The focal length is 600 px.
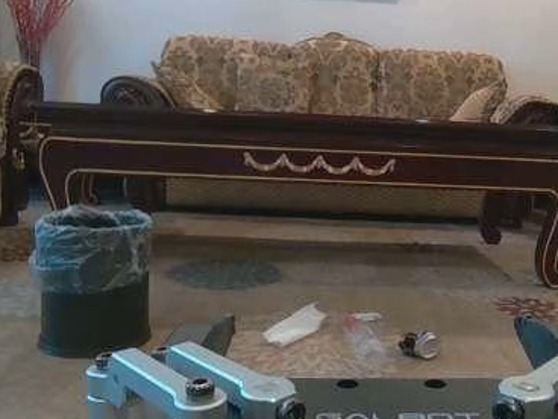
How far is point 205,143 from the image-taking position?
182.0cm

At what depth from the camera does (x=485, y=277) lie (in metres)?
1.939

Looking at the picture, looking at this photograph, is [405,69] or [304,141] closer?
[304,141]

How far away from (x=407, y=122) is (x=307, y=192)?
1.195 meters

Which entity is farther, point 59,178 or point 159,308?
point 59,178

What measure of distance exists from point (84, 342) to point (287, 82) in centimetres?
240.2

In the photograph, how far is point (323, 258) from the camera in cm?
214.3

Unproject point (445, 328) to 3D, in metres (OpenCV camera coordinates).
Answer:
(0.412, 0.295, 1.445)

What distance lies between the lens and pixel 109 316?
1.257m

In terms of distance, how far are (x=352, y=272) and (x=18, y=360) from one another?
1.059m

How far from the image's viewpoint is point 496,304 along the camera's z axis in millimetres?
1649

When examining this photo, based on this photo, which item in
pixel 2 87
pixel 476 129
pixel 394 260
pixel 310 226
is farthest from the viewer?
pixel 310 226

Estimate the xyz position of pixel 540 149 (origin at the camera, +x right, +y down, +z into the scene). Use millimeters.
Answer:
(805, -184, 1746)

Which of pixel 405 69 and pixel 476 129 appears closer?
pixel 476 129

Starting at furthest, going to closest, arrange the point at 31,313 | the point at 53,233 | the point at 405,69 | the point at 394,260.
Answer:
the point at 405,69 → the point at 394,260 → the point at 31,313 → the point at 53,233

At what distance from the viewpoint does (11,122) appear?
2477 mm

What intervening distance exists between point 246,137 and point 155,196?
134.7 cm

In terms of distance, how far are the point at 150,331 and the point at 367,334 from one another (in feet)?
1.642

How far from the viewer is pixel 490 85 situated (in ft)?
11.250

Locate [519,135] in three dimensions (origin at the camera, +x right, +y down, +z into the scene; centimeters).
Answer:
(69.1, -21.2, 163.7)

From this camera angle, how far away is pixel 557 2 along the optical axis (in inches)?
142.52

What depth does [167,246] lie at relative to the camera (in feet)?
7.493

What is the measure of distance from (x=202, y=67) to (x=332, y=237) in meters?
1.547
